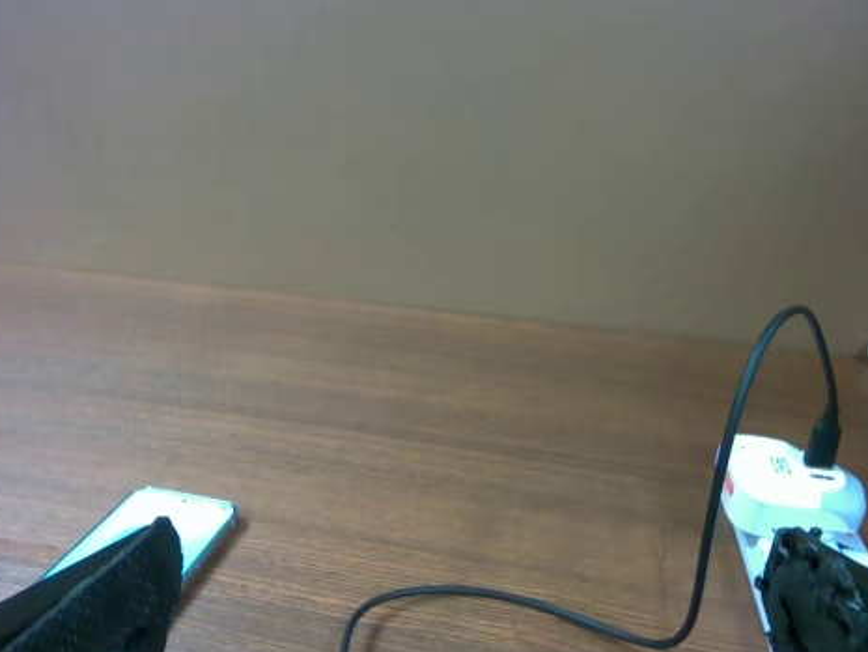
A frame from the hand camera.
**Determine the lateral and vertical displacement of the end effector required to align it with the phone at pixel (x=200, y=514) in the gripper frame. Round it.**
16cm left / 17cm down.

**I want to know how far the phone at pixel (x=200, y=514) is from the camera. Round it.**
35cm.

